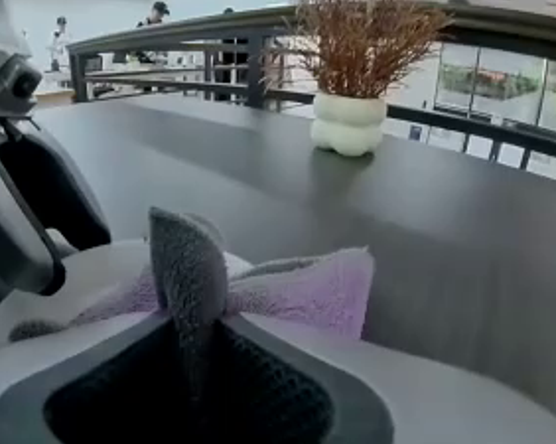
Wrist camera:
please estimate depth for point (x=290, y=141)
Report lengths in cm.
About 47.6 cm
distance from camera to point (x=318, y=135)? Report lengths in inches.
About 17.1 in
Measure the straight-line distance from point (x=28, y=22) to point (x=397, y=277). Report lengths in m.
About 7.143 m
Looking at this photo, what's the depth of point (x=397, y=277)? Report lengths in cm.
About 20.6 cm
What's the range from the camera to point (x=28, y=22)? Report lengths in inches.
About 145.3 in
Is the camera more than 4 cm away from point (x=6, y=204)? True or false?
True
